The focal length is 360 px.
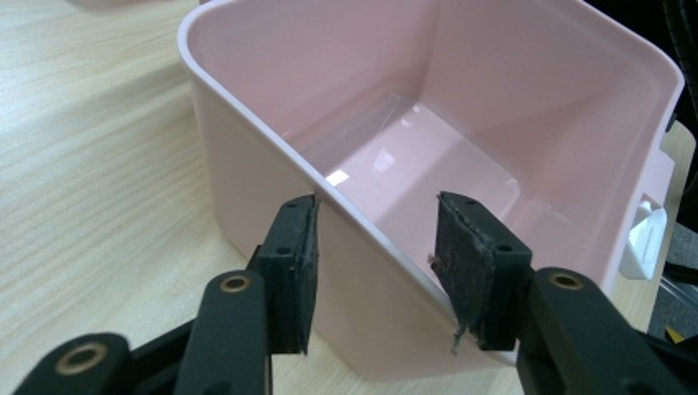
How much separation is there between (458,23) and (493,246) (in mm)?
228

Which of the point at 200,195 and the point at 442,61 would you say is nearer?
the point at 200,195

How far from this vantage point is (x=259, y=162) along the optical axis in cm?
11.5

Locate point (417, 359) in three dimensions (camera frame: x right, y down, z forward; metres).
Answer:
(0.023, 0.054, 0.118)

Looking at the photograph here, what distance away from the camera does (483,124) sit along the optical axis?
0.283m

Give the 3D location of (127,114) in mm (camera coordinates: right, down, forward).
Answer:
(-153, -58, 244)

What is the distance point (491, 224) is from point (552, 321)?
26 mm

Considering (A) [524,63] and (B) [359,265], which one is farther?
(A) [524,63]

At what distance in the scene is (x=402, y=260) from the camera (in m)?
0.088

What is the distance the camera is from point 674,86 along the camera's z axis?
185 millimetres

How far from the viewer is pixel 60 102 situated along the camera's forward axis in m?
0.235

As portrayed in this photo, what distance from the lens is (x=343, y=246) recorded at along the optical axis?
103mm

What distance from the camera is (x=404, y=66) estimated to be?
28.2cm

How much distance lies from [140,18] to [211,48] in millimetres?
203

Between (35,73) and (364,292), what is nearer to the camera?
(364,292)

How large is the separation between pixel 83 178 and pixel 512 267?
0.791 ft

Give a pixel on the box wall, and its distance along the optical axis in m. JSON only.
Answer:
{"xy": [247, 155], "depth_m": 0.120}

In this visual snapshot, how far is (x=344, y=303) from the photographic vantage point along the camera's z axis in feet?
0.459
